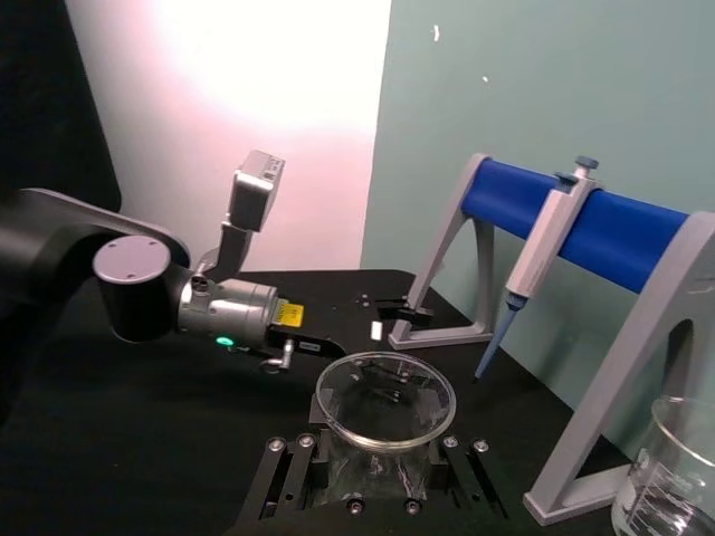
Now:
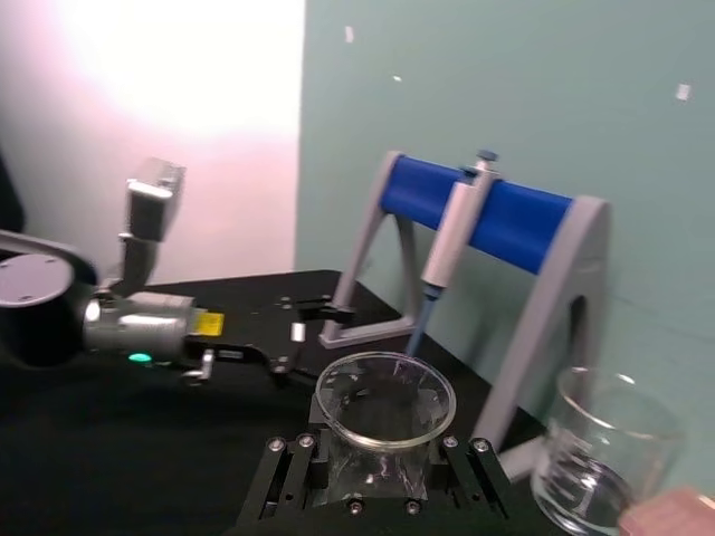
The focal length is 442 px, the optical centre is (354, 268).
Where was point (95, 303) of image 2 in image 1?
[189, 285]
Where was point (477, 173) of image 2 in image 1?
[576, 181]
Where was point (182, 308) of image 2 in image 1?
[267, 298]
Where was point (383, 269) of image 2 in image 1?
[457, 274]
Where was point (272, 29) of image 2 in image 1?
[357, 27]
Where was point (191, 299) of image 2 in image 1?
[275, 289]
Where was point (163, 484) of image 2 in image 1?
[237, 464]
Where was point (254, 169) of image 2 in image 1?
[329, 165]
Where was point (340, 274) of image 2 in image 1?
[413, 275]
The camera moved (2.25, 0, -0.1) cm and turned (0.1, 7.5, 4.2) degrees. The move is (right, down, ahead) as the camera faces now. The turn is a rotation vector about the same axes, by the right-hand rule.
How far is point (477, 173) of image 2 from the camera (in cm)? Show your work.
In image 1: (576, 181)
Lens distortion: small
With the camera's turn undone = (576, 181) rotated by (-0.1, -7.5, -4.2) degrees = (501, 173)
Disparity in x = 501 - 477 = 24 px
Pixels from centre = 501 - 354 = 147 px
Depth = (focal length × move right - pixels from centre × move ahead) / disparity = (442 × 2.25 - 147 × (-0.1)) / 24 = (994.5 - (-14.7)) / 24 = 1009.2 / 24 = 42.1 cm
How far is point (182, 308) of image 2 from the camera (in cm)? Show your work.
In image 1: (267, 298)
Lens distortion: small
With the camera's turn undone = (267, 298) rotated by (-0.1, -7.5, -4.2) degrees = (208, 309)
Disparity in x = 208 - 182 = 26 px
Pixels from centre = 208 - 354 = -146 px
Depth = (focal length × move right - pixels from centre × move ahead) / disparity = (442 × 2.25 - (-146) × (-0.1)) / 26 = (994.5 - 14.6) / 26 = 979.9 / 26 = 37.7 cm
